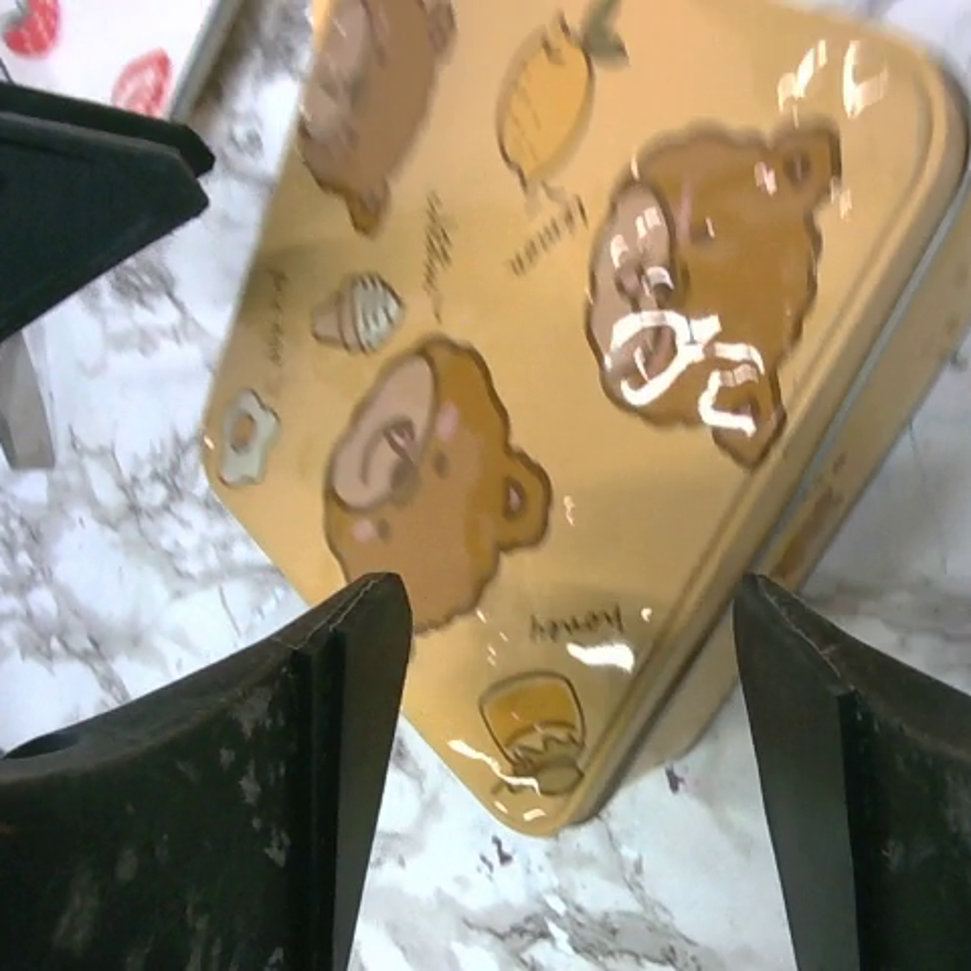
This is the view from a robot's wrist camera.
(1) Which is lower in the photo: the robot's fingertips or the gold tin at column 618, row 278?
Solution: the robot's fingertips
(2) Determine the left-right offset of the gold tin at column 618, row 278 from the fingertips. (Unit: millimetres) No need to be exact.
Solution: right by 11 mm
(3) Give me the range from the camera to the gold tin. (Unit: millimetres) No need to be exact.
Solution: around 162 mm
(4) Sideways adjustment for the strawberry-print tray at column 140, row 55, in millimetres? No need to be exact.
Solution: left by 217 mm
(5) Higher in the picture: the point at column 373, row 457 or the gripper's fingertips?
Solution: the point at column 373, row 457
